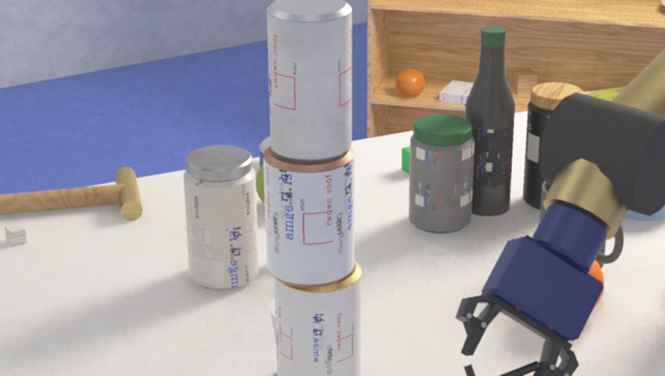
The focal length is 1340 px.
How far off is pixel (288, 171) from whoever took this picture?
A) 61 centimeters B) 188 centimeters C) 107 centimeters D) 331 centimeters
C) 107 centimeters
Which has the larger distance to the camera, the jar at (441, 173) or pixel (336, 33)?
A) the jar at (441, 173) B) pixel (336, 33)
A) the jar at (441, 173)
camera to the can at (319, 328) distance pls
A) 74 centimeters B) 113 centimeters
B) 113 centimeters
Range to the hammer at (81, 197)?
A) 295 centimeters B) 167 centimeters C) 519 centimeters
B) 167 centimeters
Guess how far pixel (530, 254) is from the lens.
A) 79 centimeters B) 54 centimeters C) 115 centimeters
C) 115 centimeters
